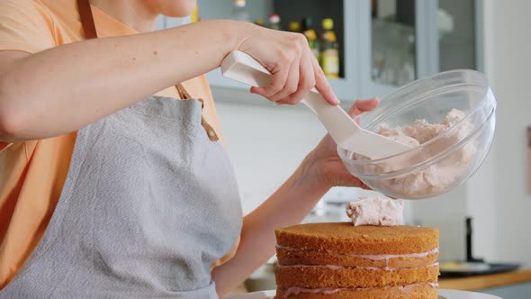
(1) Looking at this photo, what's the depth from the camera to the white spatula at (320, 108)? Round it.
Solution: The depth of the white spatula at (320, 108) is 1.3 m.
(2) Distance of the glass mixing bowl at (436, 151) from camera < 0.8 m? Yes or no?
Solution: No
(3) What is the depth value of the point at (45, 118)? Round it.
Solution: Seen from the camera, the point at (45, 118) lies at a depth of 1.1 m.
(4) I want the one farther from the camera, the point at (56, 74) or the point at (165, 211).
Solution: Out of the point at (56, 74) and the point at (165, 211), the one further from the camera is the point at (165, 211).
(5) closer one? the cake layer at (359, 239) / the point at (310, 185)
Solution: Of the cake layer at (359, 239) and the point at (310, 185), the one in front from the camera's view is the cake layer at (359, 239).
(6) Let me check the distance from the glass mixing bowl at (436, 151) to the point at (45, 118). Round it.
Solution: A straight line from the glass mixing bowl at (436, 151) to the point at (45, 118) would be 0.5 m long.
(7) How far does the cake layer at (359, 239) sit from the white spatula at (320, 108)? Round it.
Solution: The 3D distance between the white spatula at (320, 108) and the cake layer at (359, 239) comes to 0.2 m.
